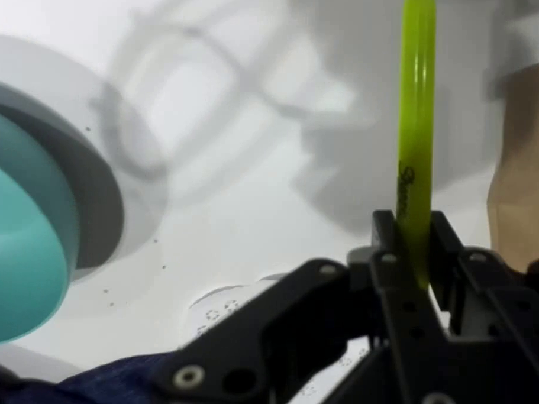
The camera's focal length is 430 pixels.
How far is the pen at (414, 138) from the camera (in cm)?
13.9
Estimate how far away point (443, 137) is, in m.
0.30
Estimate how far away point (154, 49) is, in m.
0.25
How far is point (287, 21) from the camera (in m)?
0.25
